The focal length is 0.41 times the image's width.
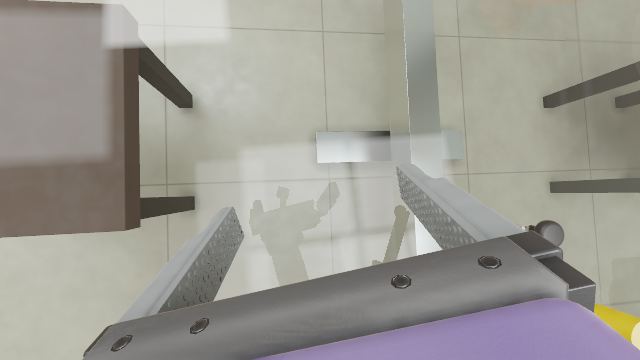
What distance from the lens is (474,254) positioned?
0.221ft

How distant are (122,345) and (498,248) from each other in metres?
0.096

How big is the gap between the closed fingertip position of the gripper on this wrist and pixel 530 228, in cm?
16.2

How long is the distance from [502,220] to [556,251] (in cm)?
2.1

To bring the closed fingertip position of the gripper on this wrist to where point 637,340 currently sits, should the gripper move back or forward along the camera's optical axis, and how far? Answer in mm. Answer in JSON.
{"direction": "forward", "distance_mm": 108}

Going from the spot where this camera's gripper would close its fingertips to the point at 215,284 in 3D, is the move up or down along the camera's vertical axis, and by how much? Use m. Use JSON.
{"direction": "down", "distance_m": 0.037}

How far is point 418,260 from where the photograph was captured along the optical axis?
0.231ft

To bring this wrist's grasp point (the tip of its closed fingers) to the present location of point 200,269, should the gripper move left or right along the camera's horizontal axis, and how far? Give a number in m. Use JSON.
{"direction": "left", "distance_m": 0.054}

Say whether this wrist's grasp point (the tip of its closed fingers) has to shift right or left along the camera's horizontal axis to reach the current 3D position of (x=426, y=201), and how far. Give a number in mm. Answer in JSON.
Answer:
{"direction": "right", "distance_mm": 53}

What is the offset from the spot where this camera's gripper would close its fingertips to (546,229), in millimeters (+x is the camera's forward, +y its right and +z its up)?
(5, 159, -19)

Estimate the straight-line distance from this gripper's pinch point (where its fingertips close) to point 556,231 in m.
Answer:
0.168

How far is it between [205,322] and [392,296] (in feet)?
0.151

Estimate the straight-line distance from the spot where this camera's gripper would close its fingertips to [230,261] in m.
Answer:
0.065

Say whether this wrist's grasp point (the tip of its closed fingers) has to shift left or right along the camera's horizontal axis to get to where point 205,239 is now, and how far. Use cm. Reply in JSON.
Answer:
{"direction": "left", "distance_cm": 5.8}

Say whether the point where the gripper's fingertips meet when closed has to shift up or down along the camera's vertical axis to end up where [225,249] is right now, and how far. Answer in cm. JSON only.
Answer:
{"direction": "down", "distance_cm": 2.5}

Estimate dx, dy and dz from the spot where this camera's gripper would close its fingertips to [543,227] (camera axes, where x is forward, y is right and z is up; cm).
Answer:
(0.6, 15.7, -1.8)

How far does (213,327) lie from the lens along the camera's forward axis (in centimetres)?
6.6

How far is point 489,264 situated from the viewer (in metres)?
0.063

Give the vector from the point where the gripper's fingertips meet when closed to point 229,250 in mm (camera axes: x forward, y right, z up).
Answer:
(-22, -52, -27)

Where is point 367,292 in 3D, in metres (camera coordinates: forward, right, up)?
(0.064, 0.011, -0.026)
